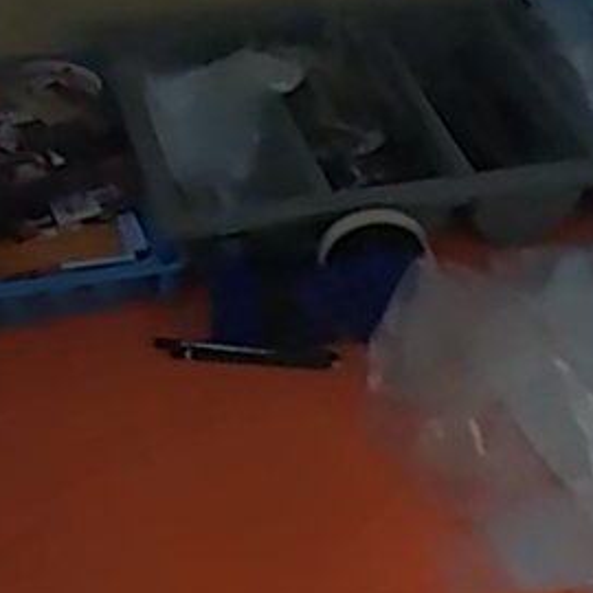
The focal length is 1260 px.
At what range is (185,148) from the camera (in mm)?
1112

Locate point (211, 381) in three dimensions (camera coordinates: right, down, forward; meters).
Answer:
(-0.065, 0.064, 0.966)

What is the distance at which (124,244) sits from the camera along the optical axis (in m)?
1.017

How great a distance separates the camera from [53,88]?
112.0 cm

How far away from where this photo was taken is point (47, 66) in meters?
1.144

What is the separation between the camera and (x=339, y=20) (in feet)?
3.680

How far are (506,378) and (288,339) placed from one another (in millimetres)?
185

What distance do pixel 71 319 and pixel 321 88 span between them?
0.944 ft

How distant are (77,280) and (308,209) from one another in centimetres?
18.4

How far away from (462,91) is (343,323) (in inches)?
13.47

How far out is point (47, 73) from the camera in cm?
113.7

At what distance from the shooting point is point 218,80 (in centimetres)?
111.4

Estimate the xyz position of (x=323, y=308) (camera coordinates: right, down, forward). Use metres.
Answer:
(0.021, 0.009, 0.943)

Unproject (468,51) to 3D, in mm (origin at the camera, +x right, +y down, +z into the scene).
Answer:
(161, -229, 1165)

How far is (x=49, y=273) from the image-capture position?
37.98 inches

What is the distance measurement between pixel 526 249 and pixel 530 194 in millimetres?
46

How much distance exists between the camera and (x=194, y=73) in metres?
1.124

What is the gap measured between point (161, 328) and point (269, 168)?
0.198 m
